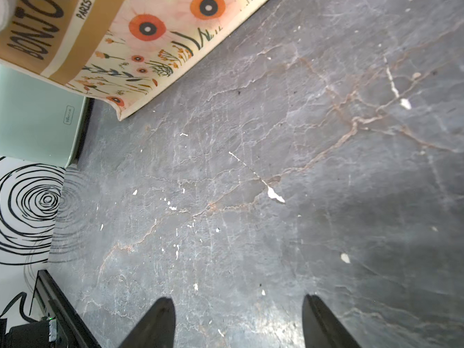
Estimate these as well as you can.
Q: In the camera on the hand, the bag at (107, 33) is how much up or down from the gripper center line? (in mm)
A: 102 up
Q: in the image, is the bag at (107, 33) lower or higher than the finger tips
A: higher
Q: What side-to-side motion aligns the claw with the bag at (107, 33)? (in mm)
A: 123 left
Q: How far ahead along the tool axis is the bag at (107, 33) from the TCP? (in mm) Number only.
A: 185
